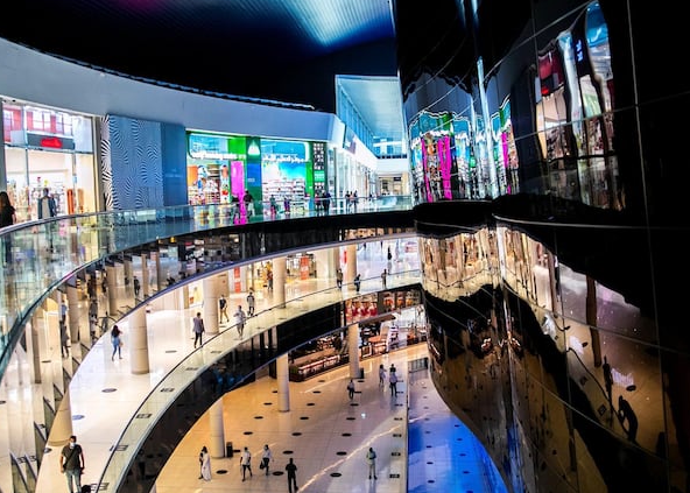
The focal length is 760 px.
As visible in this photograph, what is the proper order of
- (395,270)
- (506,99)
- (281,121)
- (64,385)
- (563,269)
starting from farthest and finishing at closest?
(395,270) > (281,121) > (64,385) > (506,99) > (563,269)

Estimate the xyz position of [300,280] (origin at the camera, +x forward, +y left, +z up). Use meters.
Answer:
(43.12, 2.55, -1.92)

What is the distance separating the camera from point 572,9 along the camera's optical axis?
5568 millimetres

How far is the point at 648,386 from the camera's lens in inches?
201

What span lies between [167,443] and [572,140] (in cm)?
1279

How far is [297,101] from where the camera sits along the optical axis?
46.2m

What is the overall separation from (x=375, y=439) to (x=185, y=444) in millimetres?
6485

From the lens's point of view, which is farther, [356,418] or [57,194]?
[356,418]

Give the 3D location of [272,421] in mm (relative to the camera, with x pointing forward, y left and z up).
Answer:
(28454, 2741, -6573)

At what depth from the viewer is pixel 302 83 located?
46.1 meters

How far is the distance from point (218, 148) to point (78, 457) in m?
25.7

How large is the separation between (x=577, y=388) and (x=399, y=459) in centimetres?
1862

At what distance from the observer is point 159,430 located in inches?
604

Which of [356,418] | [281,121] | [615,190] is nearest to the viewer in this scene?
[615,190]

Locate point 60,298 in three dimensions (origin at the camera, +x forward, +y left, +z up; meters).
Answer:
(10.21, 3.89, -0.72)

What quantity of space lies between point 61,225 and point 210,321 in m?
18.8

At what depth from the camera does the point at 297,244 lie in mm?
29605

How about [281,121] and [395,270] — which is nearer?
[281,121]

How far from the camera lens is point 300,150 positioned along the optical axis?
140 feet

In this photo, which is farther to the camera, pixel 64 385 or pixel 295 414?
pixel 295 414

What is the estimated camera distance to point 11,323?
6.17m

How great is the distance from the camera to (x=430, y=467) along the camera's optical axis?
24.4 m

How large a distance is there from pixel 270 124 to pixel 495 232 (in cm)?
2930
